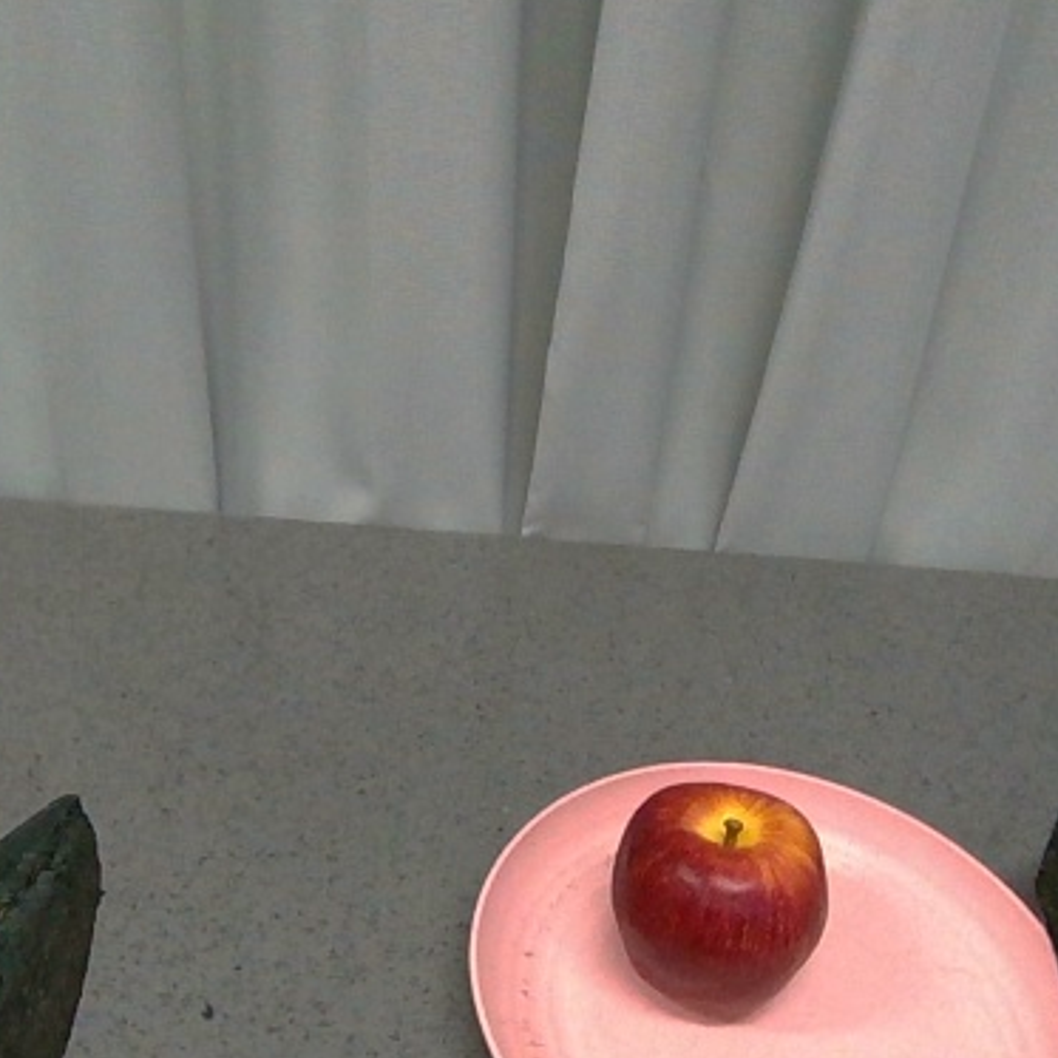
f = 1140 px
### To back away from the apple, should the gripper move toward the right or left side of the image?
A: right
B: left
B

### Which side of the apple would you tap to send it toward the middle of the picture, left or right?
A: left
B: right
B

